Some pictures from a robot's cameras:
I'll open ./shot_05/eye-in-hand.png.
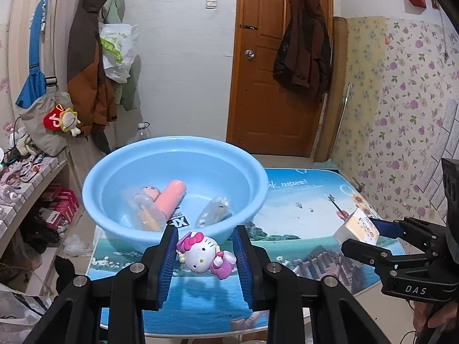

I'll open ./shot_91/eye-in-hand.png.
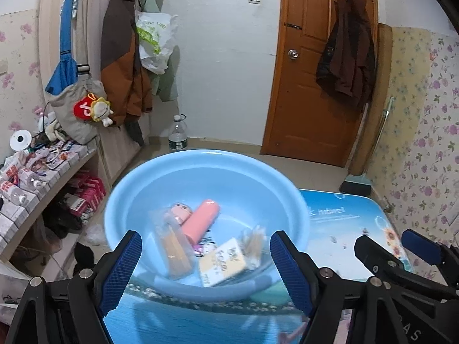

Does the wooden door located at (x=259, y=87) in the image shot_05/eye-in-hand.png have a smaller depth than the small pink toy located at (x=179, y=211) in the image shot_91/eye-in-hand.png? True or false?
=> False.
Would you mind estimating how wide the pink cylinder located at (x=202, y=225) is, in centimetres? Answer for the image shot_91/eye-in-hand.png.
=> About 3.5 cm.
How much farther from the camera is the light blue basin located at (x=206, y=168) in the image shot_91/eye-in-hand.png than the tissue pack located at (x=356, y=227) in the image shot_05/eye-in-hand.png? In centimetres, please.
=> 18.8 cm.
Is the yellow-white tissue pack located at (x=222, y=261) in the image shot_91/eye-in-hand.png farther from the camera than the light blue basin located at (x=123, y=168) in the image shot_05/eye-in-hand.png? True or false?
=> False.
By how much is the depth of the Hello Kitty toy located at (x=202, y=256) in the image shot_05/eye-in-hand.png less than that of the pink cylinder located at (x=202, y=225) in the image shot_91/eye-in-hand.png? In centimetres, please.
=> 18.6 cm.
